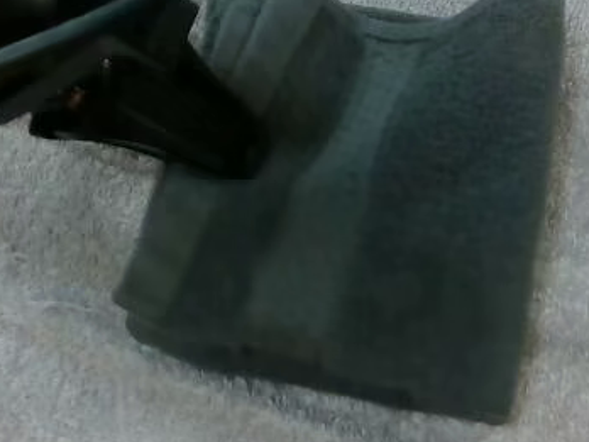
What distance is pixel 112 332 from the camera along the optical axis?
38.3cm

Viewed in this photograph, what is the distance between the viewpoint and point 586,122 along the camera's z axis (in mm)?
380

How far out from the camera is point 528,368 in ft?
1.158

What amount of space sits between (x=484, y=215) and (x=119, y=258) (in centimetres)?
13.8

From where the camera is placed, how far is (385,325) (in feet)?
1.184

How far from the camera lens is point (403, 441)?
0.351 meters

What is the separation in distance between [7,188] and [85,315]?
0.064 meters

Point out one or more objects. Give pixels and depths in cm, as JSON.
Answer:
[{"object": "towel", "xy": [413, 244], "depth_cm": 36.6}]

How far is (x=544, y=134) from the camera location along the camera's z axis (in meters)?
0.371

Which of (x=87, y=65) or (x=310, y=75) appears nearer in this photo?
(x=87, y=65)

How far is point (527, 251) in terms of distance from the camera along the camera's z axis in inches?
14.23

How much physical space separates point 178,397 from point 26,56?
146mm

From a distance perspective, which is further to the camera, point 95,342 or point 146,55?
point 95,342

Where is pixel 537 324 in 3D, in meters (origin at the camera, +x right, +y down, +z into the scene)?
(0.085, 0.036, 0.358)

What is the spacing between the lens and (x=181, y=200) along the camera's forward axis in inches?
15.17

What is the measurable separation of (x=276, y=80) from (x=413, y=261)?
82 mm

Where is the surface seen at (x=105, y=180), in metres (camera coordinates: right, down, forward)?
(-0.073, -0.016, 0.406)

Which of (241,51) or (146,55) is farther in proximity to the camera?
(241,51)
